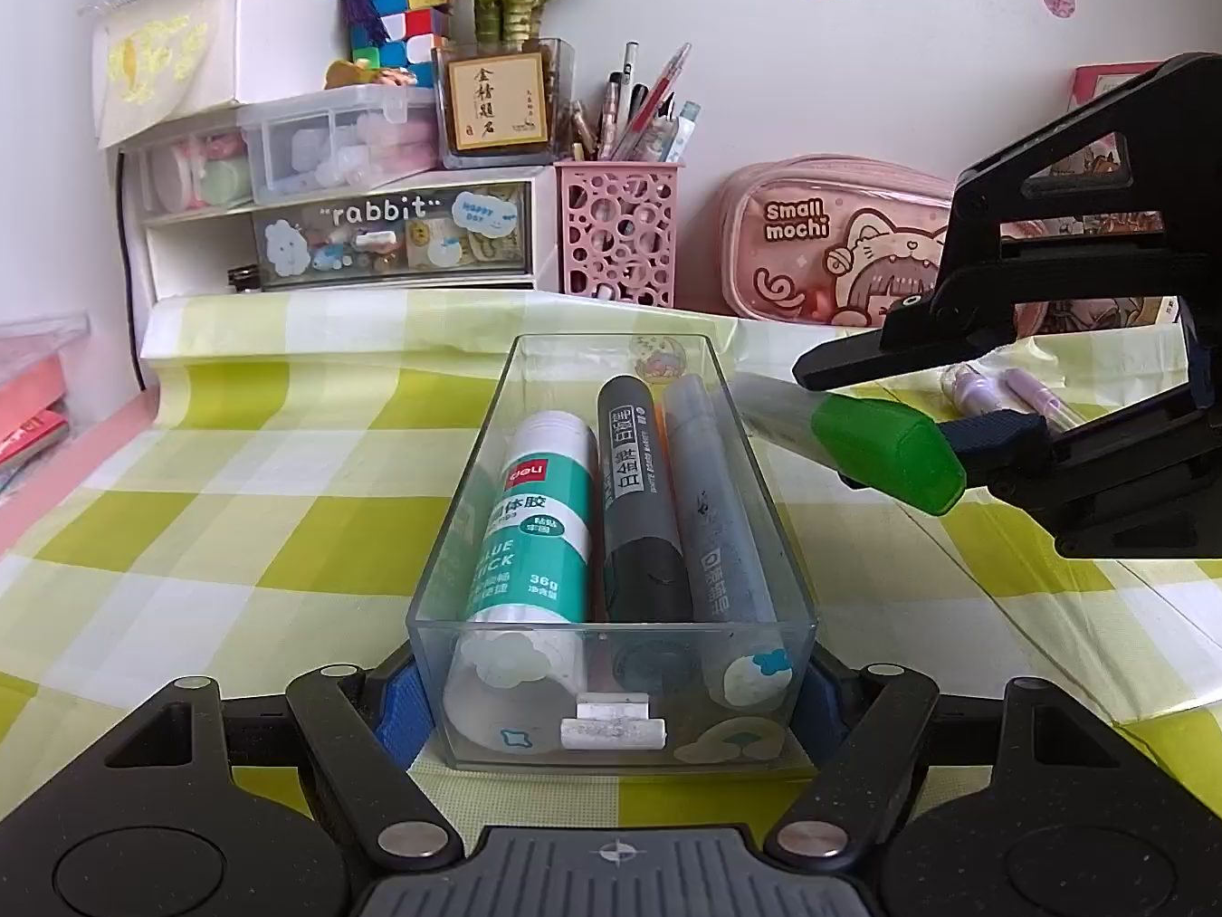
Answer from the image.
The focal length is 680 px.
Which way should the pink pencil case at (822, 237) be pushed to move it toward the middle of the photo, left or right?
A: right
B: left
B

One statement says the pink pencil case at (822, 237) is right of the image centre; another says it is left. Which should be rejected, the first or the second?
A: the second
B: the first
A

